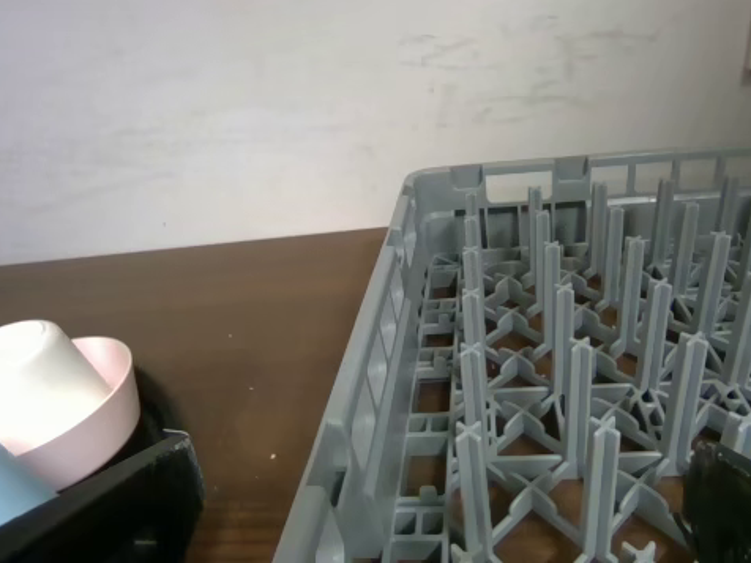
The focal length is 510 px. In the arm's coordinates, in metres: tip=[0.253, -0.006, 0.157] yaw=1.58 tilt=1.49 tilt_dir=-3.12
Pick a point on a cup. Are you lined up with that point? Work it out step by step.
Cup: at (27, 384)
Where the gripper would land if lowered straight down: below the image
Offset right in the image ~ -0.256 m
Offset up in the image ~ 0.161 m
Image right, in the arm's axes = (cos(yaw), sin(yaw)) = (cos(1.58), sin(1.58)) = (-0.009, 1.000)
Image up, in the arm's axes = (-sin(yaw), cos(yaw)) = (-1.000, -0.009)
Move = offset right * image right + offset up * image up = -0.256 * (-0.009, 1.000) + 0.161 * (-1.000, -0.009) = (-0.159, -0.257) m
Goal = tip + move = (0.253, -0.006) + (-0.159, -0.257) = (0.094, -0.263) m
Length of the move = sqrt((-0.159)**2 + (-0.257)**2) = 0.302 m
Lined up (within 0.02 m)? 0.302 >= 0.02, so no
